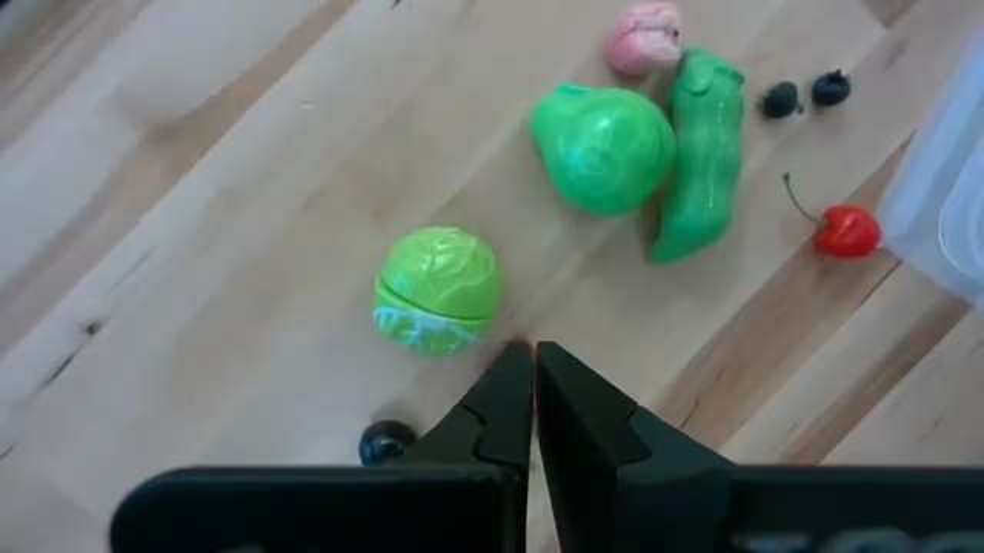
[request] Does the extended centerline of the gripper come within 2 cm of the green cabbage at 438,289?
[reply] no
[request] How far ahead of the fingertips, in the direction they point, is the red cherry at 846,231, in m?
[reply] Estimated 0.117 m.
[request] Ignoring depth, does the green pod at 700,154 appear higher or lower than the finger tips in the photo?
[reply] In the photo, the green pod at 700,154 appears higher than the finger tips.
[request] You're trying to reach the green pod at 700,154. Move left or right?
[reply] Should be right.
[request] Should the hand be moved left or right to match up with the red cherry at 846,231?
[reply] For the red cherry at 846,231, it's right.
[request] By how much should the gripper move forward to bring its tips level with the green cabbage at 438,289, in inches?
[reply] Still 3.0 in.
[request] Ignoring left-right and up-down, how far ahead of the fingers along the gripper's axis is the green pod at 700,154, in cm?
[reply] Something like 11.2 cm.
